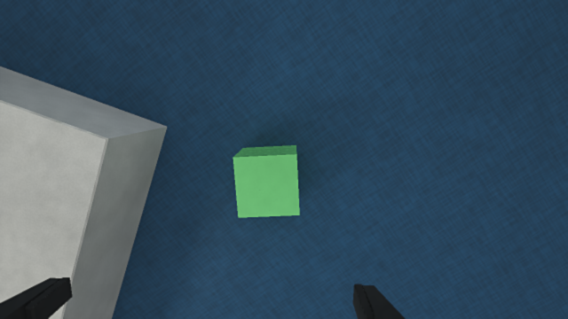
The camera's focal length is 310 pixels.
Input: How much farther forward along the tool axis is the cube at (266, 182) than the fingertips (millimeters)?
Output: 101 millimeters
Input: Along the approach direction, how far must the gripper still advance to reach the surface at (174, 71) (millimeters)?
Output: 141 millimeters
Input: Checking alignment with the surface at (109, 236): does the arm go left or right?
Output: Left
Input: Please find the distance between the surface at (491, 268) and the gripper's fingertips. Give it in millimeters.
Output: 235 millimeters
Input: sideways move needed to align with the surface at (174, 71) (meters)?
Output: 0.058 meters left
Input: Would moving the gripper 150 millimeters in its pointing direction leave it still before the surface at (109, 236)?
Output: No
